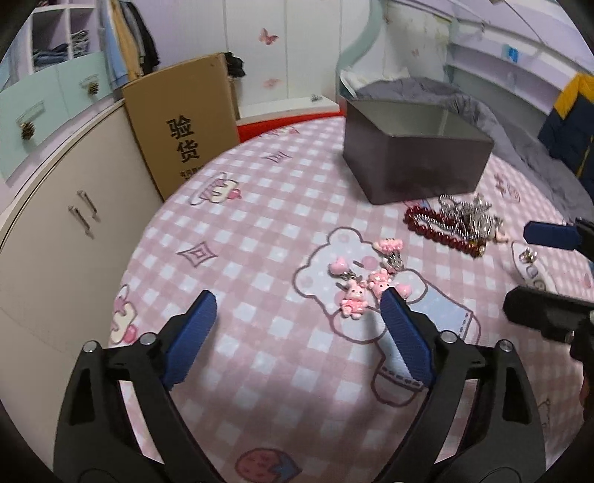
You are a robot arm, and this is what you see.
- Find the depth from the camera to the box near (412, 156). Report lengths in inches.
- 6.2 inches.
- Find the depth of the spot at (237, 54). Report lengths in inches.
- 44.8 inches.
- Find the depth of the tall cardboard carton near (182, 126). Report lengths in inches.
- 31.3 inches.
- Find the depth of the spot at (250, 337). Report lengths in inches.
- 4.7 inches.
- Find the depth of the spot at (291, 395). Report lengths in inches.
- 3.8 inches.
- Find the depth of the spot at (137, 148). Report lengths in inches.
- 30.5 inches.
